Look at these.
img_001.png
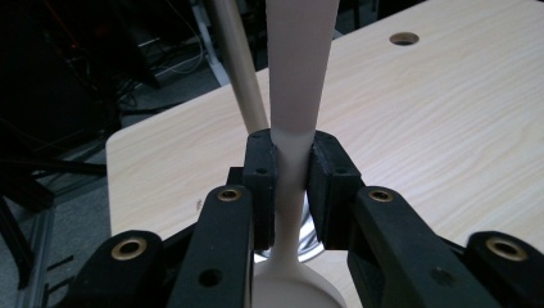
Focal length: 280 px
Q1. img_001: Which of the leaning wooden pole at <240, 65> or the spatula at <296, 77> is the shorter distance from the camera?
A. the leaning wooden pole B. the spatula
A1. B

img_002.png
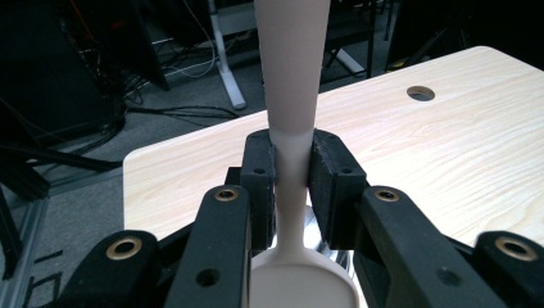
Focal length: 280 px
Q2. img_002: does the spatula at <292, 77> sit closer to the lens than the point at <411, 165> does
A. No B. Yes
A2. B

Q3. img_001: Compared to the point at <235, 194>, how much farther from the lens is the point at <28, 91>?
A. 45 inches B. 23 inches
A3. A

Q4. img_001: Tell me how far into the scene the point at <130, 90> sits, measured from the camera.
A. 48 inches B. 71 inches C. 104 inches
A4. B

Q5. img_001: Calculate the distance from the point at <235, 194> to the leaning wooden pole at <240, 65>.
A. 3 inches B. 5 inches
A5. B

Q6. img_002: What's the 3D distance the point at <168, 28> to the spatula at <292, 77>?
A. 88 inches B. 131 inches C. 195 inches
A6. A

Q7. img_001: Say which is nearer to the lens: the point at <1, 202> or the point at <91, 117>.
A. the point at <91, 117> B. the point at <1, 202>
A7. B

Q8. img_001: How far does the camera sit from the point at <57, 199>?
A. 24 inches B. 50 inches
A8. B

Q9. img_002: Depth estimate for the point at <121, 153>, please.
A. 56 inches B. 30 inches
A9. A

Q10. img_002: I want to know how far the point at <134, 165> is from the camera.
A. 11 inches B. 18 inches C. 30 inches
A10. B

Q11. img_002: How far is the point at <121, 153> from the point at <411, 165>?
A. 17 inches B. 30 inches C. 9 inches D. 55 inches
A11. D

